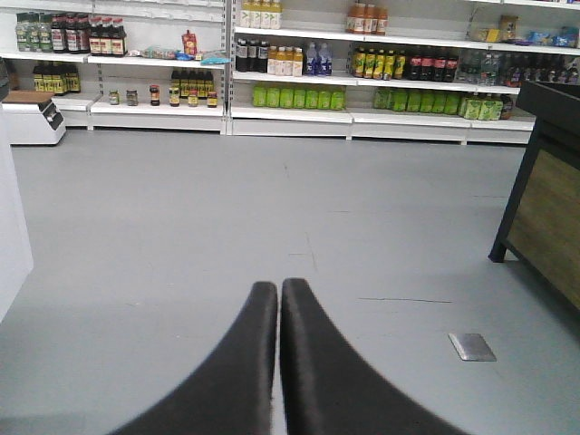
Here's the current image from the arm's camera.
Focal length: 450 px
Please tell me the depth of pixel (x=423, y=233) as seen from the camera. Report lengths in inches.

~83 inches

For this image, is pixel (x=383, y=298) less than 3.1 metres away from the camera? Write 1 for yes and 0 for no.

1

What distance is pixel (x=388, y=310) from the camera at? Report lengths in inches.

~62 inches

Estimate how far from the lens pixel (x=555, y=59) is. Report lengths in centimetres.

~344 centimetres

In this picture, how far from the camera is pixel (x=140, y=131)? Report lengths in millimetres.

~3142 millimetres

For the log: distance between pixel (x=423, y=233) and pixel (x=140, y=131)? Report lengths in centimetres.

~205 centimetres

